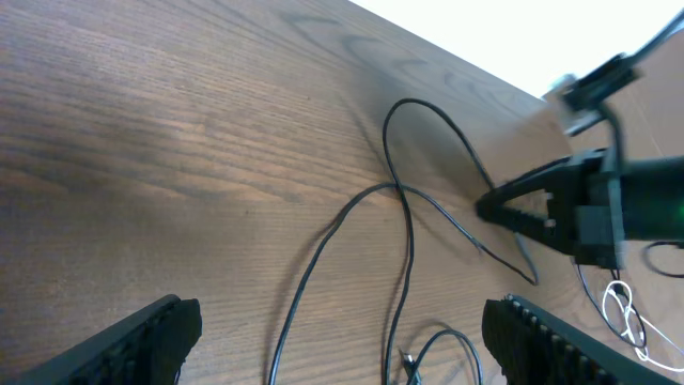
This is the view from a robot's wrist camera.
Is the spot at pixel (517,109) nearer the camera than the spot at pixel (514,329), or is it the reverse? The spot at pixel (514,329).
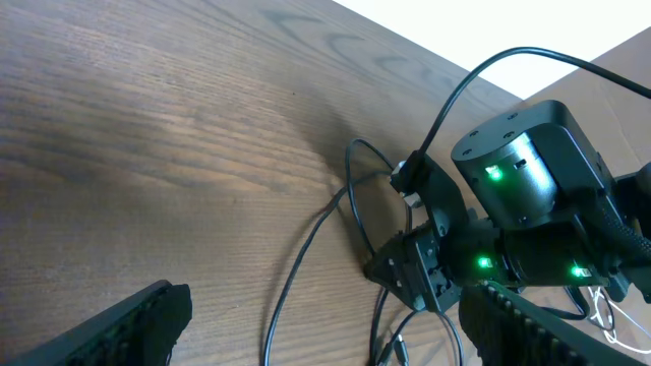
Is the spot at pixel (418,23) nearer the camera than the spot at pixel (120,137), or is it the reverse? The spot at pixel (120,137).
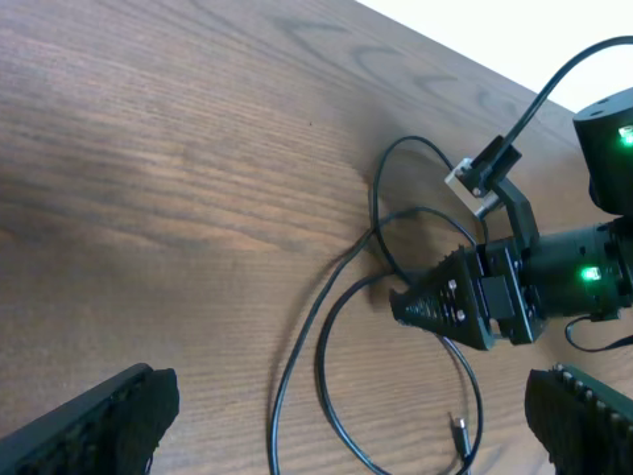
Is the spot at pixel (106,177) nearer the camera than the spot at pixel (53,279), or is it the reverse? The spot at pixel (53,279).
